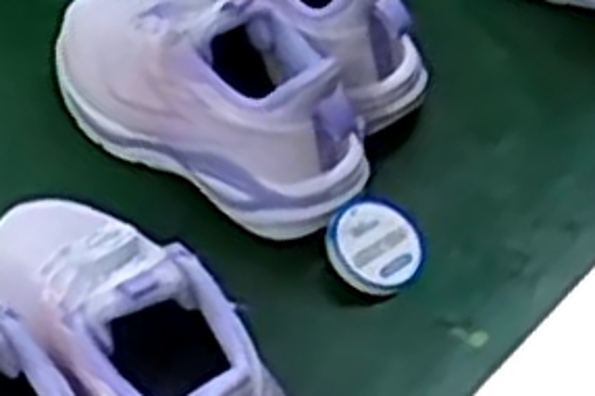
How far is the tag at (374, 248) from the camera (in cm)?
67.8
